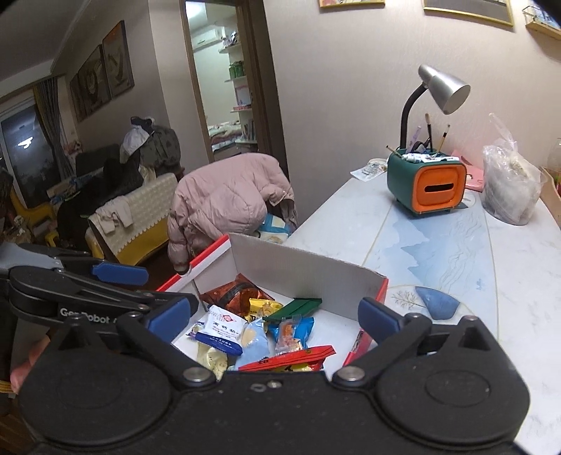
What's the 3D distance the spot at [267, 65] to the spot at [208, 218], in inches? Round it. 84 inches or so.
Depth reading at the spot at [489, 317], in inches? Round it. I'd estimate 13 inches.
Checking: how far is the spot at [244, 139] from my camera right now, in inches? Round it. That's 124 inches.
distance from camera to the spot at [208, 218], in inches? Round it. It's about 40 inches away.
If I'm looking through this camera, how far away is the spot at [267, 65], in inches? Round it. The camera is 90 inches from the spot at [267, 65].
